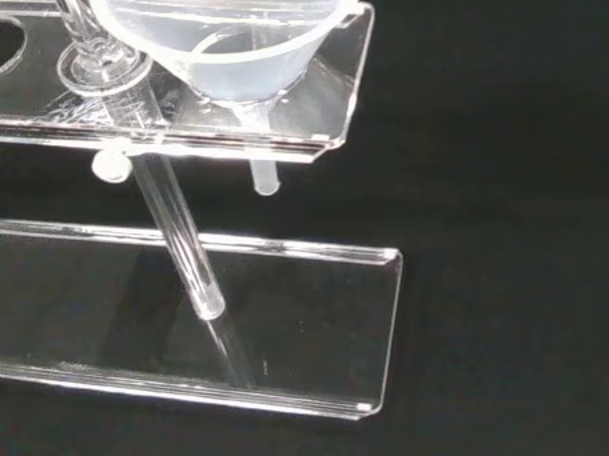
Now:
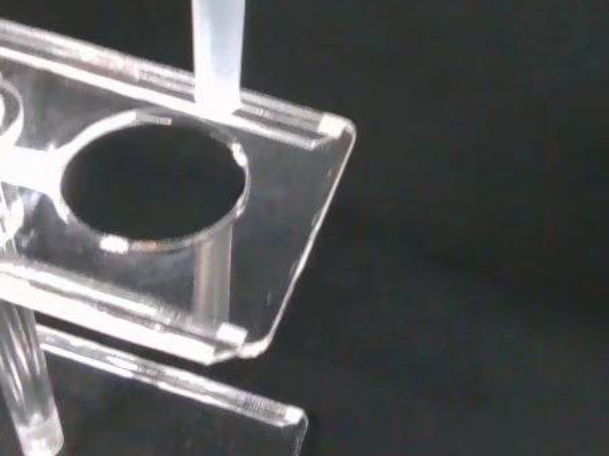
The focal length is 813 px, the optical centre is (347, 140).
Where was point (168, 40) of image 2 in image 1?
out of view
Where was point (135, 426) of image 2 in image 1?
[273, 286]
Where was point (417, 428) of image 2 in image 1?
[495, 255]
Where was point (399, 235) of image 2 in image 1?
[462, 110]
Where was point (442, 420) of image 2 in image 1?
[515, 246]
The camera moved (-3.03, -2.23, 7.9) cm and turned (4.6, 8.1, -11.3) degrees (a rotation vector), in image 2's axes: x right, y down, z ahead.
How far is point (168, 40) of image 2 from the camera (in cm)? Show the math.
Same point in image 1: out of view, so can't triangulate
Depth by eye ≈ 53.3 cm
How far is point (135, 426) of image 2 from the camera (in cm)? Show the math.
Same point in image 1: (273, 286)
Lens distortion: small
With the camera's turn undone = (273, 286) rotated by (-4.6, -8.1, 11.3) degrees = (118, 329)
Parallax in y = 329 − 426 = -97 px
Pixels from centre = 329 − 140 = 189 px
Depth = (focal length × move down − pixels from centre × move ahead) ÷ parallax = (813 × (-2.23) − 189 × 7.9) ÷ (-97) = (-1812.99 − 1493.1) ÷ (-97) = -3306.09 ÷ (-97) = 34.1 cm
